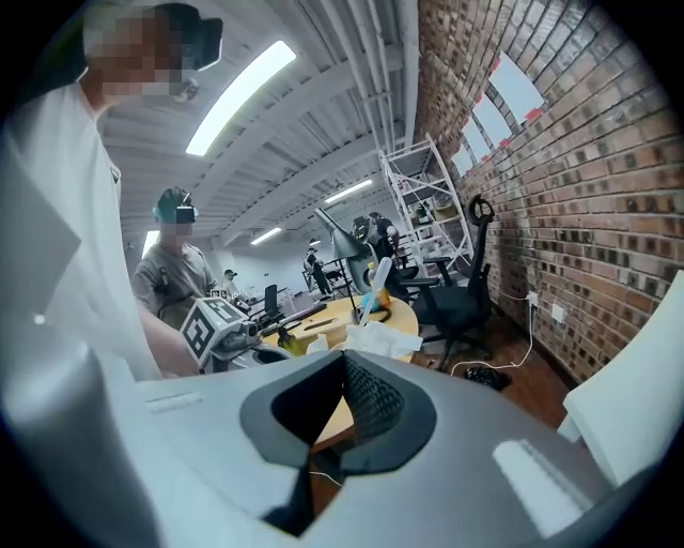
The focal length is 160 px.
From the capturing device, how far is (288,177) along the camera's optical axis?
3.144 m

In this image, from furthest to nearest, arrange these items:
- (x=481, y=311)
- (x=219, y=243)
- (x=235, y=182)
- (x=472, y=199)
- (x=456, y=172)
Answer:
1. (x=219, y=243)
2. (x=235, y=182)
3. (x=456, y=172)
4. (x=481, y=311)
5. (x=472, y=199)

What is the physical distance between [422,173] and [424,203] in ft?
2.781

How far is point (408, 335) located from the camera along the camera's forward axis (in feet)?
1.296

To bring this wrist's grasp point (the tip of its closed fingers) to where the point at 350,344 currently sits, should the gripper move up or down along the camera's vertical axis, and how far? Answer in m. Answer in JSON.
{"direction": "down", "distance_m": 0.141}

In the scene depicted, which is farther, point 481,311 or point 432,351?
point 432,351

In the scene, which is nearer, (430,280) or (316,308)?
(430,280)

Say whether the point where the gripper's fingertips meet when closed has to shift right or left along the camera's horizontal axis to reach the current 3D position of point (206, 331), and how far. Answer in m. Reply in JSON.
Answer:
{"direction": "left", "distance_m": 0.160}

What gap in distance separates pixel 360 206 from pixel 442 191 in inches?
127.33

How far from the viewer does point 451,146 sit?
3.563ft

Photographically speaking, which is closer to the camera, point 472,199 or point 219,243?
point 472,199

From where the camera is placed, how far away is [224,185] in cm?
242.6

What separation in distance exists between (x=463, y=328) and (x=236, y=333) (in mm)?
1200

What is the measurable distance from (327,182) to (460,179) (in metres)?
3.228

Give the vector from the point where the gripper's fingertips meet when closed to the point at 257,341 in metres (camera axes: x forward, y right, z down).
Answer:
(0.110, -0.125, 0.054)

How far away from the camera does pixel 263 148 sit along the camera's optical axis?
6.584 feet

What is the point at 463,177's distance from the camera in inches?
45.65

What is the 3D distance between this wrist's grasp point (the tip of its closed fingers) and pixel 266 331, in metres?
0.968

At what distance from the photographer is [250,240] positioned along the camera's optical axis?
14.469 feet

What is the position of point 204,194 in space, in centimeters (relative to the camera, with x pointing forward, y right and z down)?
(205.3, -234.7, -131.5)

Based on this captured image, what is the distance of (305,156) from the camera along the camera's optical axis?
2.659 meters

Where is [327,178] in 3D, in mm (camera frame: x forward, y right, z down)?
(3536, -385, -2257)

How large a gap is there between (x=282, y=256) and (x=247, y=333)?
4.801 meters

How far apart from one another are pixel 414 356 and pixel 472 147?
57.57 inches

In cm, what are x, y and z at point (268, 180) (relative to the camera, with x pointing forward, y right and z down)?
(295.6, -158.4, -194.3)

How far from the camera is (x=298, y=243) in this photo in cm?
486.0

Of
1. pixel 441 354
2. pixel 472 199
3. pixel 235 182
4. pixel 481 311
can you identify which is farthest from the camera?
pixel 235 182
